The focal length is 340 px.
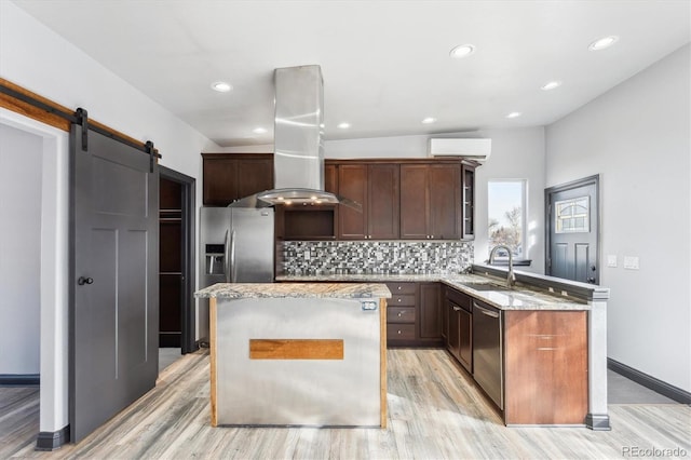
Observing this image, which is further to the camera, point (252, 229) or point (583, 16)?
point (252, 229)

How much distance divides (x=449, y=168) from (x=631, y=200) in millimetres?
2002

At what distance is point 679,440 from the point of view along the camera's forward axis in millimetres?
2340

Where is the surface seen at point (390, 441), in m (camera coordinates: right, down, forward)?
(0.30, 1.43, 2.31)

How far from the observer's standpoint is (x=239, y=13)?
2.08 m

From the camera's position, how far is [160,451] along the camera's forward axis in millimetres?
2205

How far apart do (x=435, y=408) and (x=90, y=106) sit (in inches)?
139

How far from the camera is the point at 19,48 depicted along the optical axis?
1995 mm

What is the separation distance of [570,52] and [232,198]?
3914 millimetres

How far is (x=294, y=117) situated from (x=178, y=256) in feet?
8.42

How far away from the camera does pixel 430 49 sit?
260 centimetres

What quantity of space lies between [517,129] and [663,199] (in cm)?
232

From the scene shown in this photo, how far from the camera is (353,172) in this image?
15.6 feet

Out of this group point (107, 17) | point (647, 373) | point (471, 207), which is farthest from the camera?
point (471, 207)

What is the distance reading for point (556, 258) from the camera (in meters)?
4.79

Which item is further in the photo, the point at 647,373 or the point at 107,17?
the point at 647,373

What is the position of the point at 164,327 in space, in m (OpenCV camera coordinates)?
(-2.32, 1.26, 4.39)

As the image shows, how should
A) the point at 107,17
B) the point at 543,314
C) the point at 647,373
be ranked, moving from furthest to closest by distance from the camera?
the point at 647,373
the point at 543,314
the point at 107,17

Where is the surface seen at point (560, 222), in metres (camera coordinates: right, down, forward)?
(2.98, -0.10, 4.73)

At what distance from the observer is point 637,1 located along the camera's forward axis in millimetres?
2248

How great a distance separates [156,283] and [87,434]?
1242 mm

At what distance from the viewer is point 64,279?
229cm

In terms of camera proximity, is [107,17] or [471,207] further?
[471,207]
